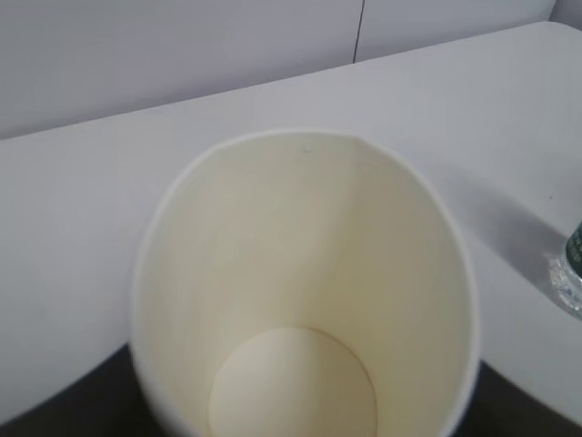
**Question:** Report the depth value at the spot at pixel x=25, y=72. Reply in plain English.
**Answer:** About 35.0cm.

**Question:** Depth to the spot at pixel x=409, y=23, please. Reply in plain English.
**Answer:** It's 53.8cm away.

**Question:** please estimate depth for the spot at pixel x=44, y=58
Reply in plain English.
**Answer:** I'd say 35.1cm.

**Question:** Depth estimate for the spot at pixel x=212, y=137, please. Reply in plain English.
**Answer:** Maybe 38.2cm.

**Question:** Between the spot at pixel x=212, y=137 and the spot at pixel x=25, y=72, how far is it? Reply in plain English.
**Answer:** Around 14.9cm, point to point.

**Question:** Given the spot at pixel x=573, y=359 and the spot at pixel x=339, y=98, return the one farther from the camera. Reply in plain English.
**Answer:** The spot at pixel x=339, y=98, by depth.

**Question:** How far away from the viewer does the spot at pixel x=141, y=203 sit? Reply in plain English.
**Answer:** 31.7cm.

